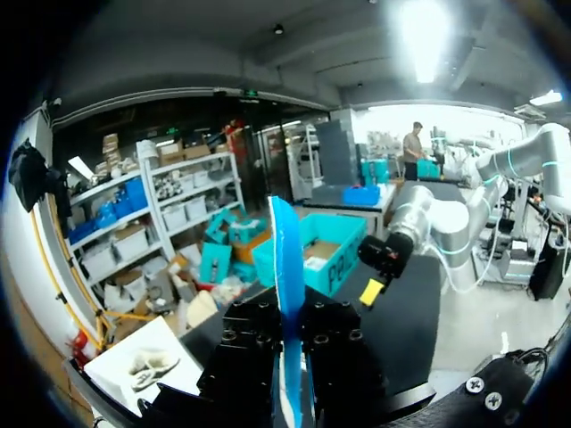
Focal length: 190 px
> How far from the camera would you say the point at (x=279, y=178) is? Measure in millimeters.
4290 mm
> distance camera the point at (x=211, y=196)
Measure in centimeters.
246 cm
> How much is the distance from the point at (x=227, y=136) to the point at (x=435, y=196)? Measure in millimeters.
2653 mm
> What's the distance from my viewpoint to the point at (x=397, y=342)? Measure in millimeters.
359 mm
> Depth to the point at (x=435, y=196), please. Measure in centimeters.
134 cm
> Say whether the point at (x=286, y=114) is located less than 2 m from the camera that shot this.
no
